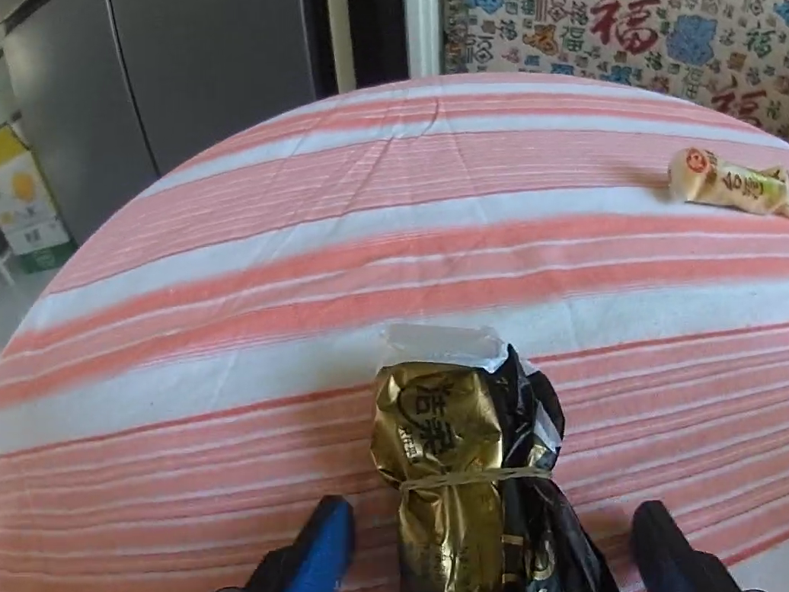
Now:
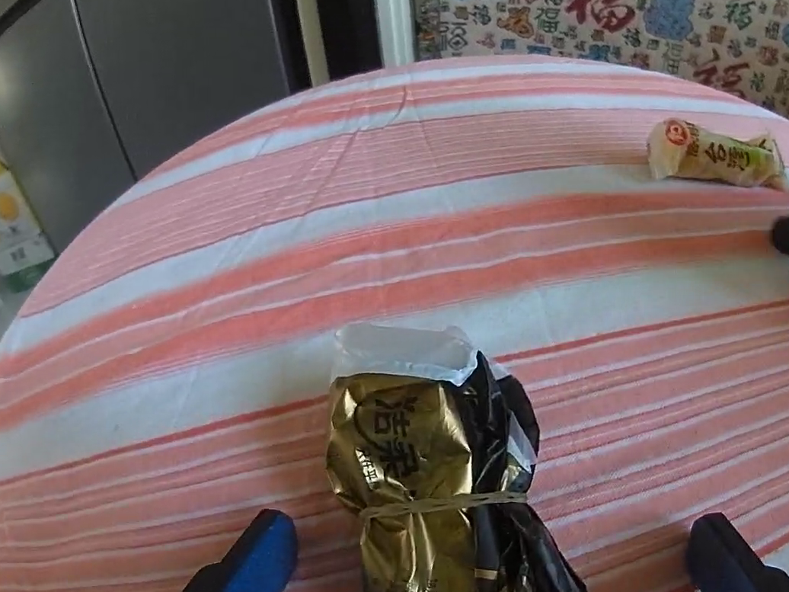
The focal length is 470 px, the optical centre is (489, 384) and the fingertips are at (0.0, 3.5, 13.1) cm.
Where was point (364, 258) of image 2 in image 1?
[401, 260]
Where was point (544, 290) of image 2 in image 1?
[571, 301]
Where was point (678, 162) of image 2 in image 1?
[696, 188]
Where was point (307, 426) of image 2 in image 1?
[348, 412]
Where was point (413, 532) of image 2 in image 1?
[447, 502]
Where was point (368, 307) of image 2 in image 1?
[406, 306]
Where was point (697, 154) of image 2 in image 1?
[714, 181]
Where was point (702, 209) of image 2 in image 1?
[717, 235]
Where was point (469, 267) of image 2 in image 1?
[501, 275]
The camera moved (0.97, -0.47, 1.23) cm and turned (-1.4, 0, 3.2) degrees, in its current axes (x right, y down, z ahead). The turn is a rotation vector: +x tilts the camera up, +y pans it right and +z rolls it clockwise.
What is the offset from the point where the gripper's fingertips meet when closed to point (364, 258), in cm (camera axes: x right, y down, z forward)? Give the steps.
In image 1: (401, 260)
Lens distortion: too large to triangulate
Depth ~ 17.2 cm
Right of the camera ~ -4.8 cm
Down from the camera ~ -4.8 cm
Offset = (right, down, depth) - fingertips = (-4.8, -4.8, 17.2) - (0.0, 3.5, 13.1) = (-4.8, -8.3, 4.1) cm
Between the fingers? no
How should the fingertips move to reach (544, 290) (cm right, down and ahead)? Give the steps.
In image 1: (571, 301)
Lens distortion: small
With the camera's turn undone = (571, 301) rotated by (1.4, 0, -3.2) degrees = (566, 285)
Shift in x = 566 - 544 = 22 px
Pixels from centre = 566 - 489 = 77 px
Depth = (focal length * move right - pixels from centre * move ahead) / shift = (470 * 0.97 - 77 * 1.23) / 22 = (455.9 - 94.71) / 22 = 361.19 / 22 = 16.4 cm
Right of the camera = (x - centre x) * depth / focal length = (544 - 489) * 16.4 / 470 = 1.9 cm
Down from the camera = (y - centre y) * depth / focal length = (290 - 384) * 16.4 / 470 = -3.3 cm
Offset = (right, down, depth) - fingertips = (1.9, -3.3, 16.4) - (0.0, 3.5, 13.1) = (1.9, -6.8, 3.3) cm
Between the fingers? no
